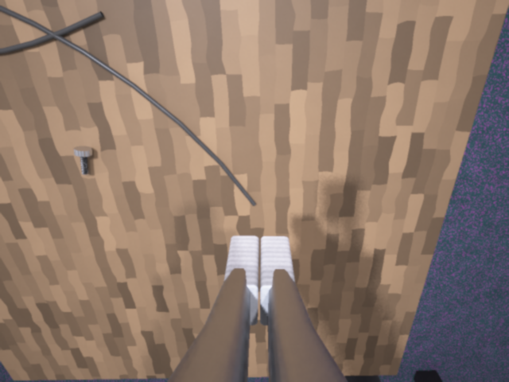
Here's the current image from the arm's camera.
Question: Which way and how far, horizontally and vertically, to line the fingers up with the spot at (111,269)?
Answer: 0.173 m left, 0.152 m down.

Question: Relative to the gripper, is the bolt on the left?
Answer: Yes.

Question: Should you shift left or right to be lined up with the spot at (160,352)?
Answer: Left.

